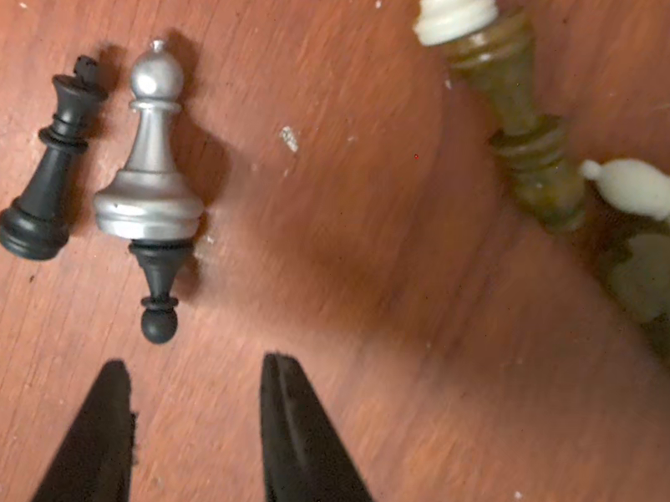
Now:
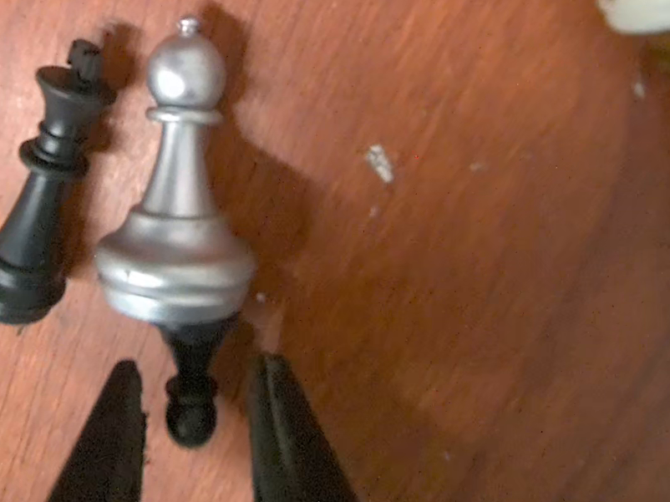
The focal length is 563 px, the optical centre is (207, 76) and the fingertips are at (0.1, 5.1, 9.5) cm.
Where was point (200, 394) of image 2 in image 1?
[165, 304]
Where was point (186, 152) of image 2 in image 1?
[156, 129]
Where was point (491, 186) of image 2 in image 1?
[361, 152]
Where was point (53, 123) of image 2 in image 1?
[64, 112]
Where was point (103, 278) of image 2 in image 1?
[98, 214]
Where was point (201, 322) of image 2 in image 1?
[168, 242]
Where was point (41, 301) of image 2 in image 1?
[53, 242]
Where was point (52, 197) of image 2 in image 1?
[61, 166]
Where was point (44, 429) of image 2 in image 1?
[48, 357]
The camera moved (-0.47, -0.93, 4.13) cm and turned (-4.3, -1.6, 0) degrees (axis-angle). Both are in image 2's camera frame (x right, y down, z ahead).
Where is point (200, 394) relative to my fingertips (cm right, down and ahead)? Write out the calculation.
In image 1: (165, 304)
Lens distortion: small
With the camera's turn undone = (165, 304) rotated by (4.3, 1.6, 0) degrees = (182, 256)
Disparity in y = 256 − 394 = -138 px
Pixels from centre = 256 − 76 = 180 px
Depth = (focal length × move down − pixels from centre × move ahead) / disparity = (563 × (-0.93) − 180 × 4.13) / (-138) = (-523.59 − 743.4) / (-138) = -1266.99 / (-138) = 9.2 cm
Right of the camera ≈ -0.1 cm
Down from the camera ≈ 4.9 cm
From the fingertips = (right, down, depth) − fingertips = (-0.1, 4.9, 9.2) − (0.1, 5.1, 9.5) = (-0.2, -0.2, -0.3) cm
Is that point where the fingertips would close? yes
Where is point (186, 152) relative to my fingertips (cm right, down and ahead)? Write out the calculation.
In image 1: (156, 129)
Lens distortion: small
With the camera's turn undone = (156, 129) rotated by (4.3, 1.6, 0) degrees = (172, 87)
Disparity in y = 87 − 152 = -65 px
Pixels from centre = 87 − 76 = 11 px
Depth = (focal length × move down − pixels from centre × move ahead) / disparity = (563 × (-0.93) − 11 × 4.13) / (-65) = (-523.59 − 45.43) / (-65) = -569.02 / (-65) = 8.8 cm
Right of the camera = (x − centre x) × depth / focal length = (186 − 207) × 8.8 / 563 = -0.3 cm
Down from the camera = (y − centre y) × depth / focal length = (152 − 76) × 8.8 / 563 = 1.2 cm
From the fingertips = (right, down, depth) − fingertips = (-0.3, 1.2, 8.8) − (0.1, 5.1, 9.5) = (-0.4, -3.9, -0.7) cm
Is that point where the fingertips would close? no
